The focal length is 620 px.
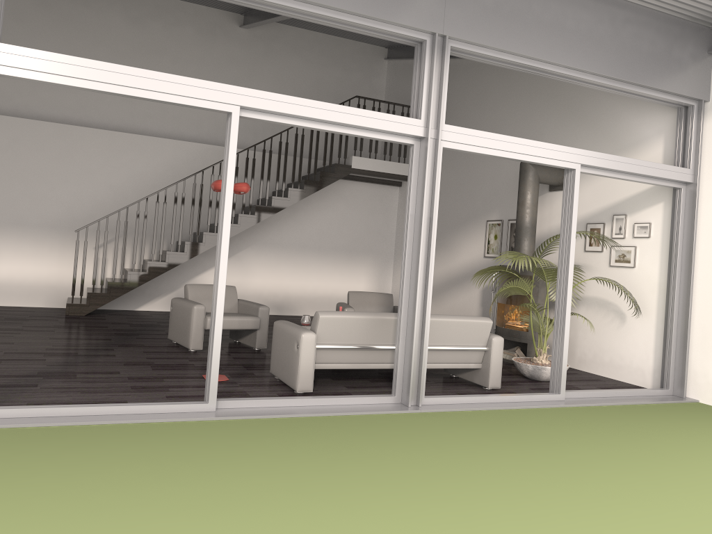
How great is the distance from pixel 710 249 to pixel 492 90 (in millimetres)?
4638

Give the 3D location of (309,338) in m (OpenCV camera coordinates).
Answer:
(-0.39, 0.80, 5.17)

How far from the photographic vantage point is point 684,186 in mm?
6407

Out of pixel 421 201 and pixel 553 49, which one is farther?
pixel 553 49

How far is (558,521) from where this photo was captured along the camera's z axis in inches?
117

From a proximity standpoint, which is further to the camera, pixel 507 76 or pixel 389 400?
pixel 507 76

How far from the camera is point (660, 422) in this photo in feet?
17.0

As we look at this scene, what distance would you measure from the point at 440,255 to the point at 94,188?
19.7ft

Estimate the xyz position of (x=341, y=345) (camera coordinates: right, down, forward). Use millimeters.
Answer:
(-130, 892, 5351)

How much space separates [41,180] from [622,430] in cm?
915

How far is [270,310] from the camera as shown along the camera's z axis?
11.5 metres

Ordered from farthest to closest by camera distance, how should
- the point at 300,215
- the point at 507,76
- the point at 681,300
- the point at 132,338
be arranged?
the point at 300,215 → the point at 507,76 → the point at 132,338 → the point at 681,300

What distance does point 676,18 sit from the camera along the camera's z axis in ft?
20.2

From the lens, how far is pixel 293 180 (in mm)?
10624

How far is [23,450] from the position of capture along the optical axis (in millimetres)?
3374

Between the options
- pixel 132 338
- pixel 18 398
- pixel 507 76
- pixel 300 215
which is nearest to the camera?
pixel 18 398

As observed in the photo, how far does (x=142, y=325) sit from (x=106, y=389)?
13.0 ft

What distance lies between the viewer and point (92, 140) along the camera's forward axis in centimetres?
1024

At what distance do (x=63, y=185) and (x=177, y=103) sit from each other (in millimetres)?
6783

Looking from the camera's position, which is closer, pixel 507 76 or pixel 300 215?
pixel 507 76

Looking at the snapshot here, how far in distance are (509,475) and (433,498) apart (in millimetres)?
651

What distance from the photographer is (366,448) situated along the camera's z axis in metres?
3.87

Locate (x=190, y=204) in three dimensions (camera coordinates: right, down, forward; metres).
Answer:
(-2.92, -0.69, 10.90)
